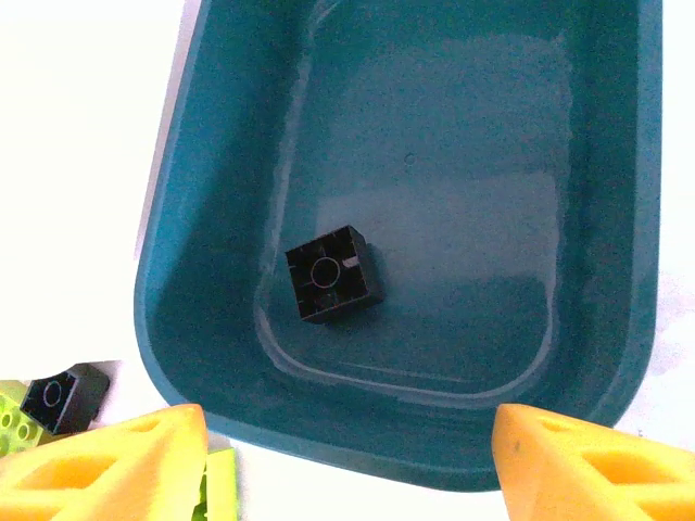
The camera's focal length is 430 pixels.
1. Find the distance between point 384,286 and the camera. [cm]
around 19.0 cm
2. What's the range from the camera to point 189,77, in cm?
around 17.3 cm
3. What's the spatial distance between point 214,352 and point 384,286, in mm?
around 77 mm
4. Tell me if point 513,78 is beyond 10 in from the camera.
no
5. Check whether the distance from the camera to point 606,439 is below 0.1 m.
yes
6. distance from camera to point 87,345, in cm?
around 17.1 cm
